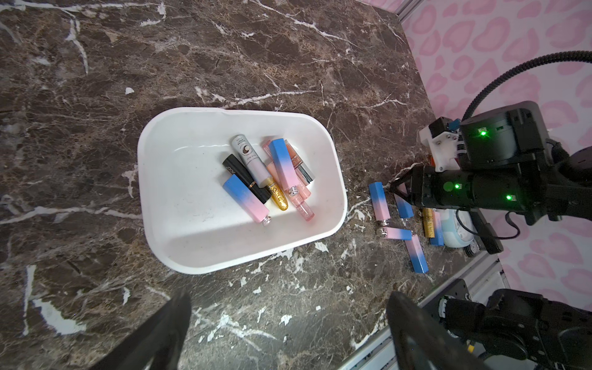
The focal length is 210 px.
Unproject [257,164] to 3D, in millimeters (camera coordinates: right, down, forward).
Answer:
(-43, -25, 284)

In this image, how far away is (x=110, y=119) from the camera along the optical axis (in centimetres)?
25.0

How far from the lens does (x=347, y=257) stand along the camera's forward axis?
0.358 metres

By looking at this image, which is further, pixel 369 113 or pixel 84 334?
pixel 369 113

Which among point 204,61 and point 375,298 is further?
point 375,298

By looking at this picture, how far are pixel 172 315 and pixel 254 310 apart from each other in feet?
0.727

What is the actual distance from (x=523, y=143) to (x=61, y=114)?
0.522 metres

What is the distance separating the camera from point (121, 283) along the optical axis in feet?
0.722

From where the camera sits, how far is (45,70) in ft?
0.763

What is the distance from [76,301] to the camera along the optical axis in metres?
0.202

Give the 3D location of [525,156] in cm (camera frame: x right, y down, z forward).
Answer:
(27.2, -3.0, 23.7)

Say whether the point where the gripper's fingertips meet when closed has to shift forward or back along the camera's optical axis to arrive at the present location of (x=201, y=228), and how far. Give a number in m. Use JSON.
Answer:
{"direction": "forward", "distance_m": 0.169}

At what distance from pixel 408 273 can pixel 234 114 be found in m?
0.426

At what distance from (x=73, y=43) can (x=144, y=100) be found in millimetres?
95

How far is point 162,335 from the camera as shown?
7.3 cm

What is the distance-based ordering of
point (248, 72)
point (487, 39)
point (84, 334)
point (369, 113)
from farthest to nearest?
point (487, 39) → point (369, 113) → point (248, 72) → point (84, 334)

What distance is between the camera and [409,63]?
62.6 cm

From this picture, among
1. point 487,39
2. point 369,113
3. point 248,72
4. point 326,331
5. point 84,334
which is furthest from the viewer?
point 487,39

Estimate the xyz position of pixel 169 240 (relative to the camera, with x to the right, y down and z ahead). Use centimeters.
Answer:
(-13.9, 6.1, 24.3)

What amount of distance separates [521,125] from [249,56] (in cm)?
38.5

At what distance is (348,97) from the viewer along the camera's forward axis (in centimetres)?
45.8

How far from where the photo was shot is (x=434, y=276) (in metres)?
0.449

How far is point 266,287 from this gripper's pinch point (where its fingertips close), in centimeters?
21.0

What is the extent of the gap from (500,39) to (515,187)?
520 millimetres

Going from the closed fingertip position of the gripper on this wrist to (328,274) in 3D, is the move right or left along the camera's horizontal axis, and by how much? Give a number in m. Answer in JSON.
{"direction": "right", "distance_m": 0.064}

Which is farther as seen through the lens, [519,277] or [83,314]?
[519,277]

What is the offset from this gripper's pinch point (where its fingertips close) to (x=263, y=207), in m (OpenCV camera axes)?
(-0.035, -0.020, 0.192)
